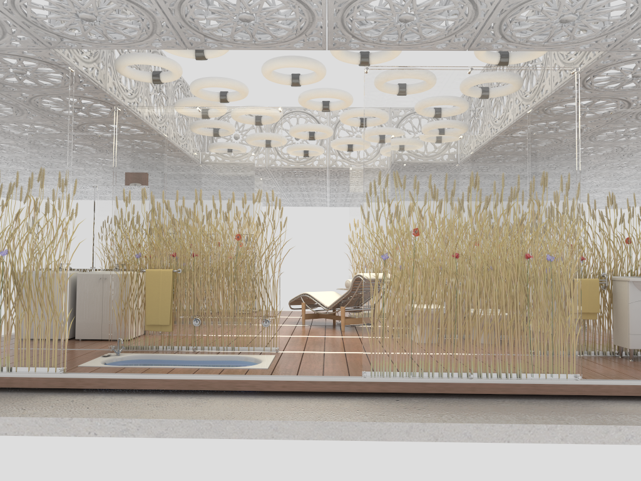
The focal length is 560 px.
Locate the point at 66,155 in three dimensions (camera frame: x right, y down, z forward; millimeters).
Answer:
(-2149, -716, 4688)

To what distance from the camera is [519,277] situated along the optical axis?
4.59 metres

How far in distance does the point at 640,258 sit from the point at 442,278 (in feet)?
8.67

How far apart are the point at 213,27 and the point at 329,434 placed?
321 centimetres

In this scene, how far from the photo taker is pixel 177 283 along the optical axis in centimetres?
588

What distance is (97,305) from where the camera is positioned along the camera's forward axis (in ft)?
21.6

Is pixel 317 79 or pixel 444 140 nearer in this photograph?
pixel 444 140

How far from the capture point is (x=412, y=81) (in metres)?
4.67

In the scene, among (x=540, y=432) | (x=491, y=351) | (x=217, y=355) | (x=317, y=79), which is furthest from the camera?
(x=317, y=79)

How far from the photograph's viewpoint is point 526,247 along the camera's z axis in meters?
4.60

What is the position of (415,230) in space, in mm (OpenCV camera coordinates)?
(794, -81, 4619)

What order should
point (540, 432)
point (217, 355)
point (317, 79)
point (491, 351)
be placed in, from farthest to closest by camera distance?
1. point (317, 79)
2. point (217, 355)
3. point (491, 351)
4. point (540, 432)

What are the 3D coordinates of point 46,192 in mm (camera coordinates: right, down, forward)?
(-2313, -404, 4678)

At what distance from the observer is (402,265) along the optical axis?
15.1ft

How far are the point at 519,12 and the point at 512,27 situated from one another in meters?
0.28

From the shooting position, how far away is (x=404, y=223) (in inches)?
182

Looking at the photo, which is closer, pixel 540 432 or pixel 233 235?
pixel 540 432

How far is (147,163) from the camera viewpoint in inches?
234

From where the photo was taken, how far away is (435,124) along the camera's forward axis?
4651 mm

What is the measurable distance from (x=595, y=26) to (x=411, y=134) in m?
1.62

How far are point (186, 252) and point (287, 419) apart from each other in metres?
2.57

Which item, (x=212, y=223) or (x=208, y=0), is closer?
(x=208, y=0)

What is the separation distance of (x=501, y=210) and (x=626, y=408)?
1812mm
